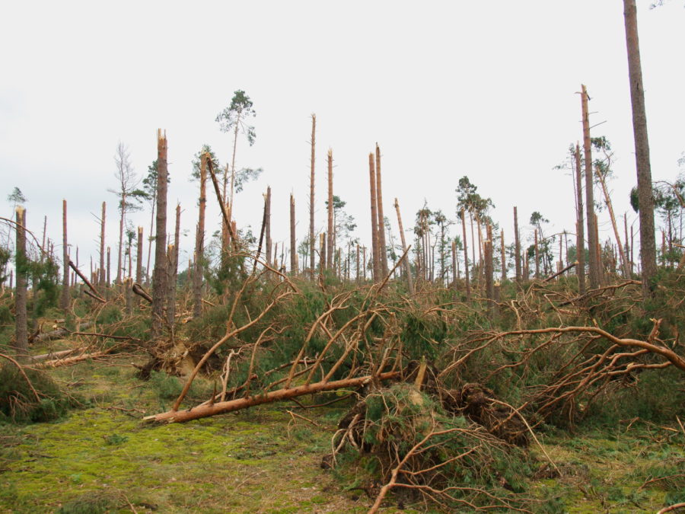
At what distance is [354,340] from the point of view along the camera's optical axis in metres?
6.44

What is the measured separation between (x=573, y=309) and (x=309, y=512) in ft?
24.8

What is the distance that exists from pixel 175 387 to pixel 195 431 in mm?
1897

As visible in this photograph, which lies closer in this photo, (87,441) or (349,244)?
(87,441)

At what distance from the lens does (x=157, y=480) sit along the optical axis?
14.4 ft

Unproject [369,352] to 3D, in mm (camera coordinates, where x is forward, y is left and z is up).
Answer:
(6366, -329, -1158)

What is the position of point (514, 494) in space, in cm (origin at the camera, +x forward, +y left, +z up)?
(380, -125, -173)

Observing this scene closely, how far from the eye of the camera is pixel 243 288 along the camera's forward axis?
7387mm

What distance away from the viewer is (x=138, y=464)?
478 cm

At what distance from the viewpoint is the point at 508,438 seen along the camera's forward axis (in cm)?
494

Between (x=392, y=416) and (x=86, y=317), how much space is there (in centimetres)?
1406

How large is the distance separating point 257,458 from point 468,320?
315 cm

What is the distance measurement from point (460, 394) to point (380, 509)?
171cm

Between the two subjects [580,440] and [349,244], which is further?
[349,244]

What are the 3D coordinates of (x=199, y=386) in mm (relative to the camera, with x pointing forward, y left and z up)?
(7771, 2127, -1921)

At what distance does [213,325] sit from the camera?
10.7 meters

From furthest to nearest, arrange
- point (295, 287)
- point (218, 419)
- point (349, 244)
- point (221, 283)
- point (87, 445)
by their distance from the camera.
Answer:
1. point (349, 244)
2. point (221, 283)
3. point (295, 287)
4. point (218, 419)
5. point (87, 445)

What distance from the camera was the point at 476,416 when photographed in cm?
512

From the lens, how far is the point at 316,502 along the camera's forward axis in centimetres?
400

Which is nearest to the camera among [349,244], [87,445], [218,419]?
[87,445]

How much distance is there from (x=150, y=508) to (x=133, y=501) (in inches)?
5.3

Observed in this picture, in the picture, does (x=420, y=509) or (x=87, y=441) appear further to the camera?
(x=87, y=441)

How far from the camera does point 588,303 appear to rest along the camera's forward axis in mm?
9463
